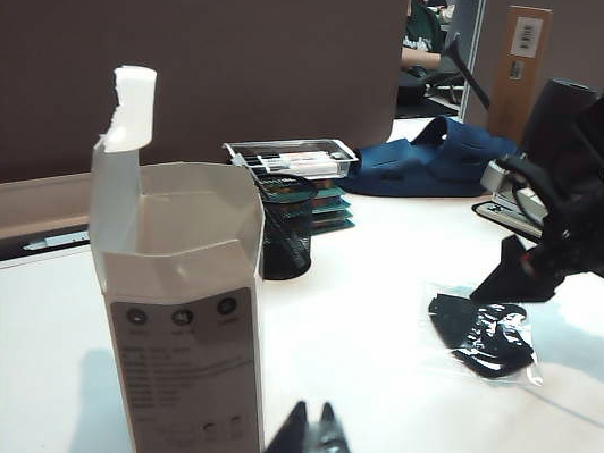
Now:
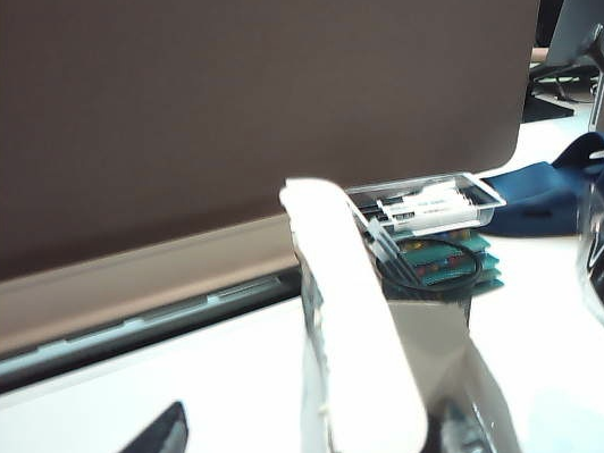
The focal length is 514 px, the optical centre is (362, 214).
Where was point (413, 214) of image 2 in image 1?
[286, 166]
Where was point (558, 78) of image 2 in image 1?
[451, 86]
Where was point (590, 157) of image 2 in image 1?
[442, 138]
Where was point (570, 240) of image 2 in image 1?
[417, 201]
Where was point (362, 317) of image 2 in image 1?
[138, 111]
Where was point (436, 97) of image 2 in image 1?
[317, 78]
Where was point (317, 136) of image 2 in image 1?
[209, 100]
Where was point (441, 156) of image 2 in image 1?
[323, 130]
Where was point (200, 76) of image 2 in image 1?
[104, 36]
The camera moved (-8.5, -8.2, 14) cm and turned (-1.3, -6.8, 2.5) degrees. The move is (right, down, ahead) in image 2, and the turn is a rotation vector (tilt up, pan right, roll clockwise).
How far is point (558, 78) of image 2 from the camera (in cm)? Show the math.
Match in image 1: (451, 86)
Lens distortion: small
With the camera's turn undone = (451, 86) rotated by (1.3, 6.8, -2.5) degrees = (510, 65)
Disparity in x = 510 - 558 = -48 px
Pixels from centre = 510 - 362 = 148 px
Depth = (focal length × move right - pixels from centre × move ahead) / disparity = (514 × (-8.5) - 148 × 14) / (-48) = (-4369 - 2072) / (-48) = -6441 / (-48) = 134.2 cm
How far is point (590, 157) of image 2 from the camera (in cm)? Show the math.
Match in image 1: (442, 138)
Lens distortion: small
With the camera's turn undone = (442, 138) rotated by (1.3, 6.8, -2.5) degrees = (503, 119)
Disparity in x = 503 - 590 = -87 px
Pixels from centre = 503 - 362 = 141 px
Depth = (focal length × move right - pixels from centre × move ahead) / disparity = (514 × (-8.5) - 141 × 14) / (-87) = (-4369 - 1974) / (-87) = -6343 / (-87) = 72.9 cm
